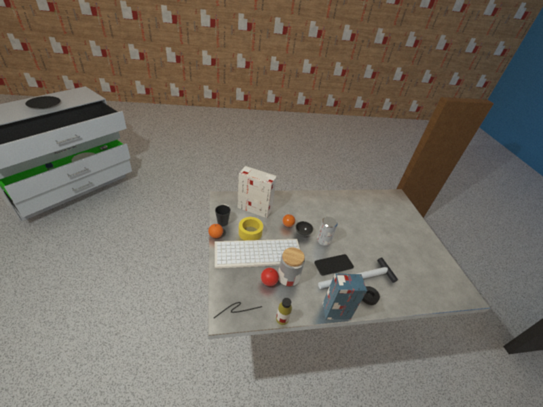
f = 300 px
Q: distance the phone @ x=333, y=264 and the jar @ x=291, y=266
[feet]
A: ~0.8 ft.
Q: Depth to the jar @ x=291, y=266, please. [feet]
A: ~3.5 ft.
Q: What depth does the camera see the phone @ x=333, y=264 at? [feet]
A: ~4.1 ft.
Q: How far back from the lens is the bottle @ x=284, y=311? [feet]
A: ~3.2 ft.
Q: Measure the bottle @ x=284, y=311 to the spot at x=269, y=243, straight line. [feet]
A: ~1.2 ft.
